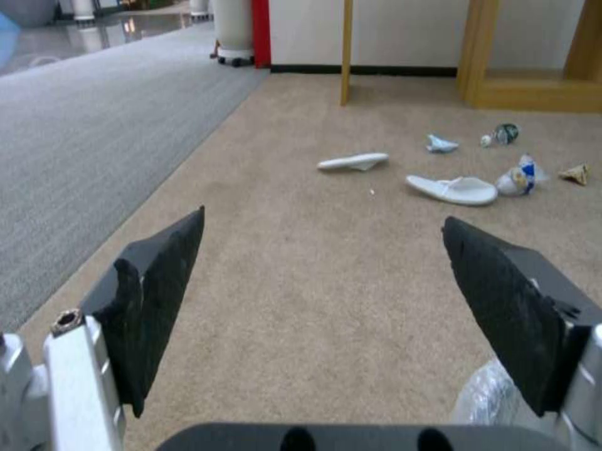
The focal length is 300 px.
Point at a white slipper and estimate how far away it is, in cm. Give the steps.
Pixel: (464, 190)
Opposite edges: (416, 188), (497, 192)
Span in pixels = sqrt((497 - 416)**2 + (192 - 188)**2) = 81 px
Actual span ~ 23.1 cm
Distance from the camera = focal length * actual span / span in pixels = 300 * 23.1 / 81 = 85.6 cm
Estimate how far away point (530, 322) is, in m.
0.08
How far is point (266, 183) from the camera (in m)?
1.02
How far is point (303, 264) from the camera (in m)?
0.72
